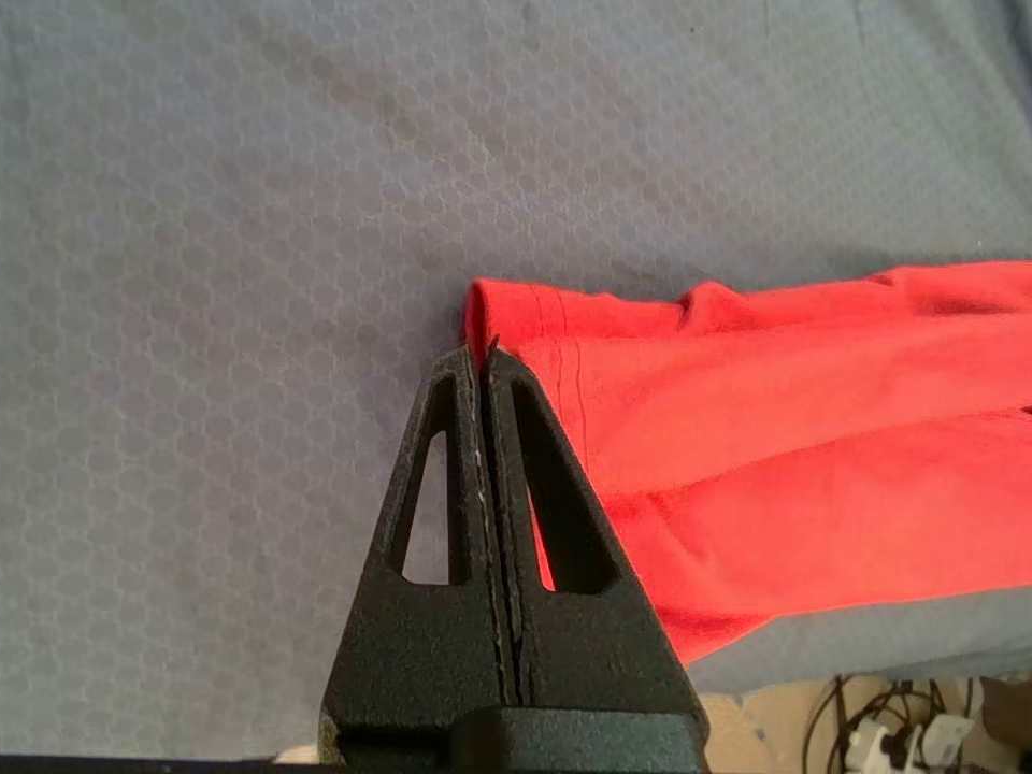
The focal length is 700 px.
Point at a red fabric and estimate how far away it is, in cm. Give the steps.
Position in the image: (827, 466)
Edge pixels: (783, 289), (793, 612)
Apparent span = sqrt((793 - 783)^2 + (612 - 289)^2) = 323 px
True span: about 11.8 cm
Distance from the camera = focal length * true span / apparent span = 700 * 11.8 / 323 = 25.6 cm
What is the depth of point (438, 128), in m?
0.205
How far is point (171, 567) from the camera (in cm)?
17.9
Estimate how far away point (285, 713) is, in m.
0.209
